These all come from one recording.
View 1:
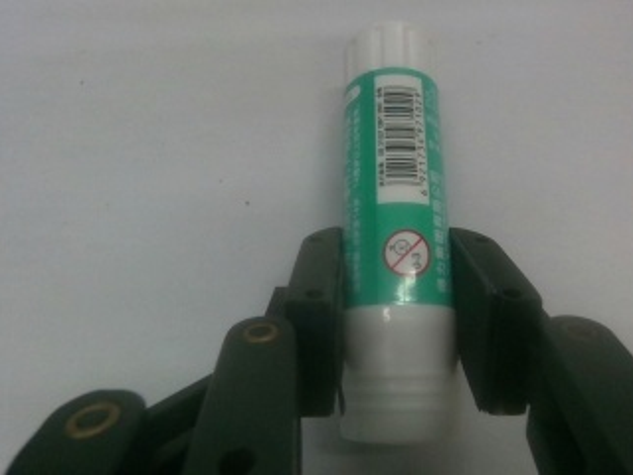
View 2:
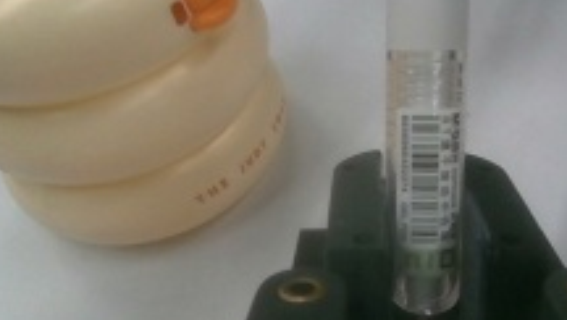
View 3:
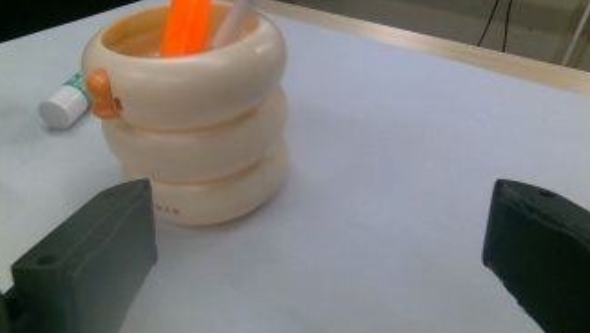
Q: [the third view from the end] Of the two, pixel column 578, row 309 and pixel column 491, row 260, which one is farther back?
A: Pixel column 578, row 309.
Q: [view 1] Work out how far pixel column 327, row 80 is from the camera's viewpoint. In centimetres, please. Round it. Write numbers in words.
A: Thirteen centimetres.
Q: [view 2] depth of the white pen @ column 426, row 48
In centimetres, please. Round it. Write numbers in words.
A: Eight centimetres.
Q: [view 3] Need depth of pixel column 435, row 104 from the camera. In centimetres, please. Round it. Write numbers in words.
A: Thirty-two centimetres.
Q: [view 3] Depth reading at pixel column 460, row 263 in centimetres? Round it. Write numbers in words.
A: Twenty centimetres.
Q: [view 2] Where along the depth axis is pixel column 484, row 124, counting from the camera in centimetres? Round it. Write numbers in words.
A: Twenty-one centimetres.
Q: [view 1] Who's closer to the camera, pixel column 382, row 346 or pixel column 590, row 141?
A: Pixel column 382, row 346.
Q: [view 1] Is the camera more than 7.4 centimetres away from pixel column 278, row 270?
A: Yes.
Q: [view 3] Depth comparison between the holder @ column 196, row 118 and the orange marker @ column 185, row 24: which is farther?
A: The orange marker.
